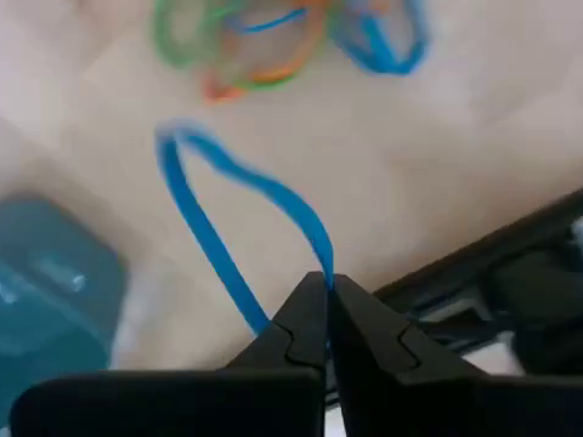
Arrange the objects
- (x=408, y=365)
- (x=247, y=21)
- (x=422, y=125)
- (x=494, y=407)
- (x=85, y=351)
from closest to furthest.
1. (x=494, y=407)
2. (x=408, y=365)
3. (x=247, y=21)
4. (x=422, y=125)
5. (x=85, y=351)

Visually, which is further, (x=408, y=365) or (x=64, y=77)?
(x=64, y=77)

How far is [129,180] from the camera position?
211mm

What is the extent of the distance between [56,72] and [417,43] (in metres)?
0.163

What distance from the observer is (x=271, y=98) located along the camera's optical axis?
0.187m

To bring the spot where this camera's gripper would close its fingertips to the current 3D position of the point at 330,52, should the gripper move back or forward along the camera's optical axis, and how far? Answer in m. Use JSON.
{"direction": "forward", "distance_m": 0.066}

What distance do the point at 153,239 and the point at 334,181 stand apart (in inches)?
4.36

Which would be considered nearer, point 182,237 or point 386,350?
point 386,350

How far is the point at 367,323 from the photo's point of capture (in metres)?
0.076

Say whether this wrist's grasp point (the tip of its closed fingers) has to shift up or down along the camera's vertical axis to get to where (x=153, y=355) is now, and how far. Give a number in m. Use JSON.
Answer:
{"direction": "down", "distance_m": 0.082}

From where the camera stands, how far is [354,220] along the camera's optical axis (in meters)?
0.226

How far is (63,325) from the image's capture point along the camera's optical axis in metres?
0.266

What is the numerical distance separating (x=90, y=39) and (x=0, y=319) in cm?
20.4

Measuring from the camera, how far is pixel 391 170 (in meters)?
0.209

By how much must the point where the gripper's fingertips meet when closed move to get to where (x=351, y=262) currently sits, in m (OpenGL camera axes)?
(0.026, -0.008, -0.135)

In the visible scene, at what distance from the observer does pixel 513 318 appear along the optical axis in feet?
0.712

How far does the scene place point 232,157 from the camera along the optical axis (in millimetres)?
204

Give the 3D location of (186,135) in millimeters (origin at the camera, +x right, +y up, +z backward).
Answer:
(-52, 41, -197)

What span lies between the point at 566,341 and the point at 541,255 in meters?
0.044

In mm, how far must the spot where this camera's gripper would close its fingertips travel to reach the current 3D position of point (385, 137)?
113

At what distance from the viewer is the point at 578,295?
0.583 ft

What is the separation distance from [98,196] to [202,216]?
0.056 metres

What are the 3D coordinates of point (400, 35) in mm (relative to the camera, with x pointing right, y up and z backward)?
(48, 80, -172)

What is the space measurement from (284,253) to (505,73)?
14.7 cm

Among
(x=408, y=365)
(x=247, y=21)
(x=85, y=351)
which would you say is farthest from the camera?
(x=85, y=351)

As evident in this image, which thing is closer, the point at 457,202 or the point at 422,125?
the point at 422,125

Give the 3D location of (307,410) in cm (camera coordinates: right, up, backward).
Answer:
(0.2, -1.8, -3.6)
